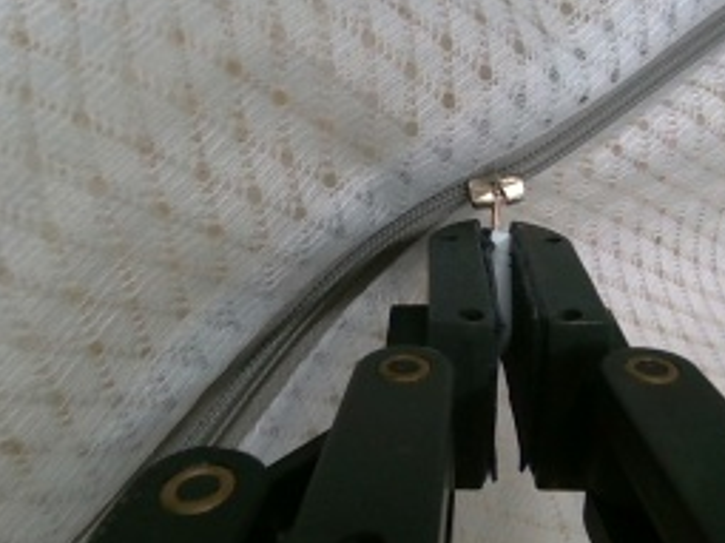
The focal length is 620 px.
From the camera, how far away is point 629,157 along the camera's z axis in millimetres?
117

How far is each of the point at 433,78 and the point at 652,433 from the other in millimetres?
68

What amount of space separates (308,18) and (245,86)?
0.018 metres

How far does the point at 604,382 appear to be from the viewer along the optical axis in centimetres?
7.0

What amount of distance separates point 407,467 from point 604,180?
82 mm

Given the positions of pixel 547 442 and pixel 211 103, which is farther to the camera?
pixel 211 103

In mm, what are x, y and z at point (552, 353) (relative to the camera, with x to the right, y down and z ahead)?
(25, 11, 77)

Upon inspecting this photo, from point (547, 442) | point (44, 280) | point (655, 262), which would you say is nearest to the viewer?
point (547, 442)

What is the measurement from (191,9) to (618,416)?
9.7 centimetres

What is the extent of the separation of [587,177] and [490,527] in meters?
0.074

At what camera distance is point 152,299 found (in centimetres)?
10.6

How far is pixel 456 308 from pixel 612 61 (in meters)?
0.064

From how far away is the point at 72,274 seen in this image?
0.103m

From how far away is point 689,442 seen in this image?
2.24 inches

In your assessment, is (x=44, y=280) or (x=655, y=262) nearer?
(x=44, y=280)

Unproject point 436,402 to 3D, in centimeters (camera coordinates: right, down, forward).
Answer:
(0.8, 1.4, 6.6)

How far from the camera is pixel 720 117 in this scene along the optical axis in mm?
121

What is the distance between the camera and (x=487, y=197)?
10.8 cm

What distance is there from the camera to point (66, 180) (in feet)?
0.339

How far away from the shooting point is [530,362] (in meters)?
0.082

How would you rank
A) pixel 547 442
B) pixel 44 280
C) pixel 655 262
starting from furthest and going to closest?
1. pixel 655 262
2. pixel 44 280
3. pixel 547 442

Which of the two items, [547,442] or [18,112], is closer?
[547,442]

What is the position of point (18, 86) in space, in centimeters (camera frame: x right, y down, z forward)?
(-5.4, -3.0, 10.8)
